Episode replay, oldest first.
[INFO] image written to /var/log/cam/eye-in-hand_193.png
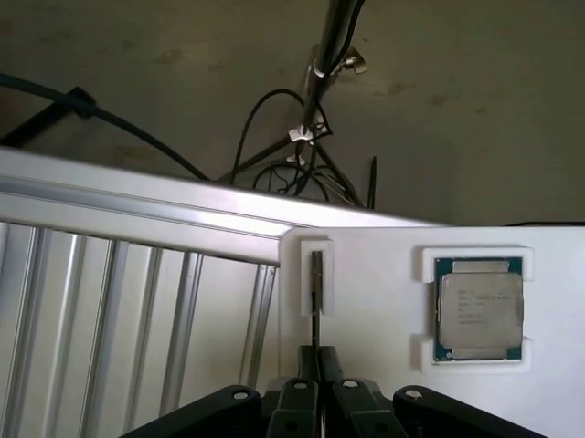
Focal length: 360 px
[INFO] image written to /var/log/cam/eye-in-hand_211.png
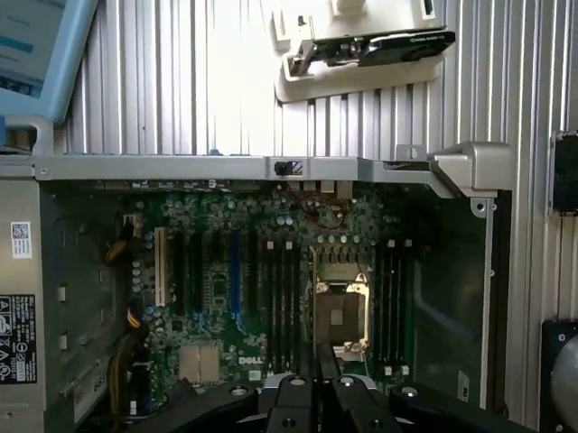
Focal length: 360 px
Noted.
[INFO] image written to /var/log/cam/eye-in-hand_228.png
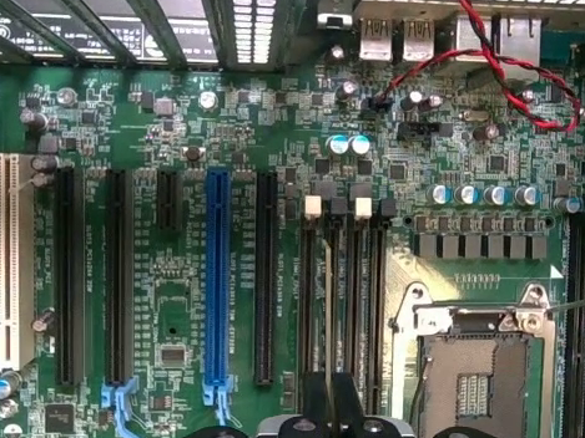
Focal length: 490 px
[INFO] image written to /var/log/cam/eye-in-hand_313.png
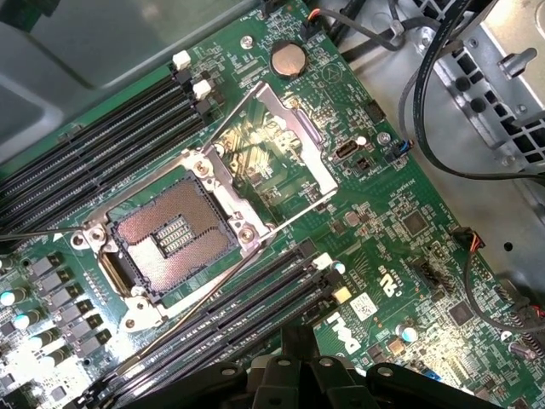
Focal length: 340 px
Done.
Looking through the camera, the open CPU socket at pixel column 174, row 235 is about 0.192m away.
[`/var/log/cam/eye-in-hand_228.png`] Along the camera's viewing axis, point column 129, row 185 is 0.205m out.
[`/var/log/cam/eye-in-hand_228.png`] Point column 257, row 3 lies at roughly 0.131m from the camera.
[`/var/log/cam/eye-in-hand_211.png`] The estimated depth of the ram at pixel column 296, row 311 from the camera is 0.411m.
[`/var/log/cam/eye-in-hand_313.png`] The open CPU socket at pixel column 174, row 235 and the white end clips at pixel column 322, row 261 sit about 0.084m from each other.
